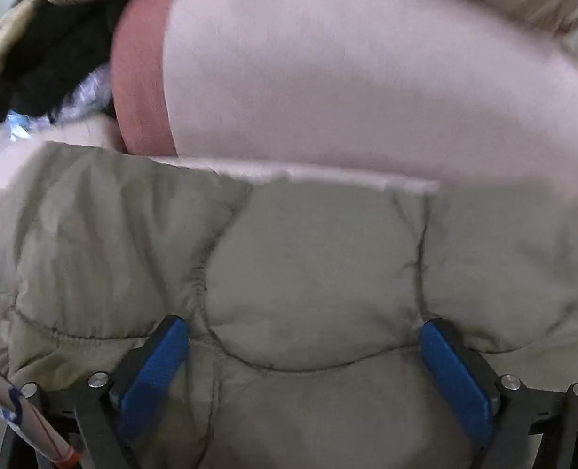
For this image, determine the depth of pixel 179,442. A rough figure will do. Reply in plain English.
Roughly 9 cm from the viewpoint.
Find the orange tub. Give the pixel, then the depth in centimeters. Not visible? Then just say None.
None
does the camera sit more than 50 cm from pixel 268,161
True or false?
False.
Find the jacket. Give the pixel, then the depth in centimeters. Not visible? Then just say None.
309,278, 12 cm
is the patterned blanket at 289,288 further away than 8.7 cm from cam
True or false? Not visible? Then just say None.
None
